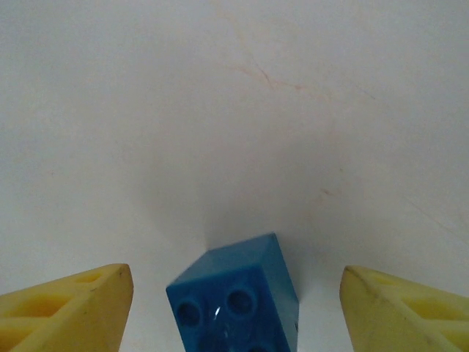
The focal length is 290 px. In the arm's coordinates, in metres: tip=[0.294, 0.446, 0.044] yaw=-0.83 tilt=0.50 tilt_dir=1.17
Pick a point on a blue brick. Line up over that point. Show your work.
Blue brick: pixel (234, 301)
Going straight down, the gripper lands at: (237, 279)
Error right in the image ≈ 0.002 m
Error up in the image ≈ -0.002 m
Image right, in the arm's axes = (cos(yaw), sin(yaw)) = (cos(-0.83), sin(-0.83)) = (0.675, -0.738)
Image up, in the arm's axes = (-sin(yaw), cos(yaw)) = (0.738, 0.675)
Move = error right · image right + error up · image up = 0.002 · (0.675, -0.738) + (-0.002) · (0.738, 0.675) = (0.000, -0.003) m
Goal = tip + move = (0.294, 0.446) + (0.000, -0.003) = (0.294, 0.443) m
Distance to move = √(0.000² + (-0.003)²) = 0.003 m
Lined up to begin with (within 0.02 m)? 0.003 < 0.02, so yes
